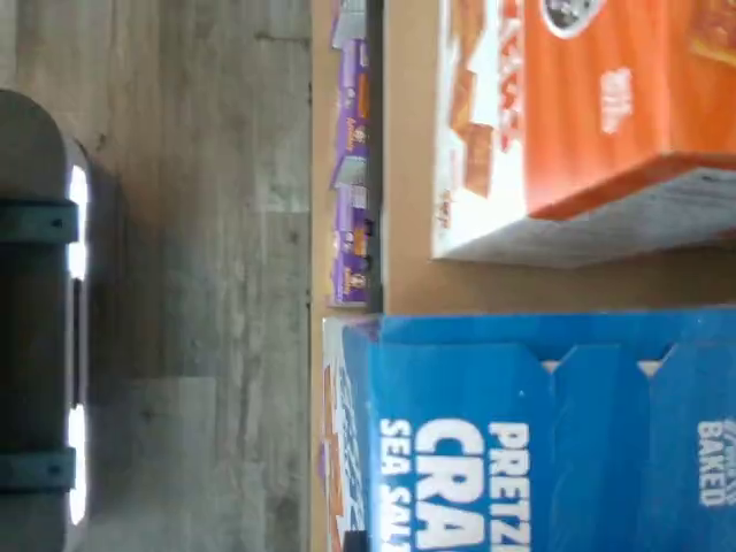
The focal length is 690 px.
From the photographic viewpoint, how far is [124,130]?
103.0 cm

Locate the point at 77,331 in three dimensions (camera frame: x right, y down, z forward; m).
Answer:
(-0.316, 0.045, 0.735)

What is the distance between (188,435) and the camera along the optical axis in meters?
1.018

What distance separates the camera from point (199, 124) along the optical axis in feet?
3.438

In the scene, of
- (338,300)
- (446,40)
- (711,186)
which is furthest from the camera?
(338,300)

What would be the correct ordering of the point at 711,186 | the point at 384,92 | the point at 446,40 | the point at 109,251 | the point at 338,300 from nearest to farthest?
the point at 711,186, the point at 446,40, the point at 384,92, the point at 338,300, the point at 109,251

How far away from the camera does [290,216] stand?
1.061 meters

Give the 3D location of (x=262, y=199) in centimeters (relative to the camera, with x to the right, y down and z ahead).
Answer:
(-17.6, -13.6, 105.6)

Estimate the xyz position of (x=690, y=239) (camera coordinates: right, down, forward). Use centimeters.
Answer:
(10.5, -1.6, 23.5)

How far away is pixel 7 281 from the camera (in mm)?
681

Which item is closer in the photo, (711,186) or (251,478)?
(711,186)

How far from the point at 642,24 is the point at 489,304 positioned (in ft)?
0.690

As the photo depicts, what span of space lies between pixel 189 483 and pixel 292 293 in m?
0.314

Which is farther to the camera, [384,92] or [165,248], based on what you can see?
[165,248]

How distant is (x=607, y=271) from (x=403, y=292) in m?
0.107

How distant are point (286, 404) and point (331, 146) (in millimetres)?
387

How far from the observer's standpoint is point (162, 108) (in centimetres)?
104.1

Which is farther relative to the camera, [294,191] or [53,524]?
[294,191]

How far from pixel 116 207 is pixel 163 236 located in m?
0.078

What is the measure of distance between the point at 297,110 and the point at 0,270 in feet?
1.731

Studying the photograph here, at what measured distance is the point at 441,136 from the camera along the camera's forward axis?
33.3 cm

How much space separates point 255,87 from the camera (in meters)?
1.065

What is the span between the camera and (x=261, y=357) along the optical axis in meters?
1.041
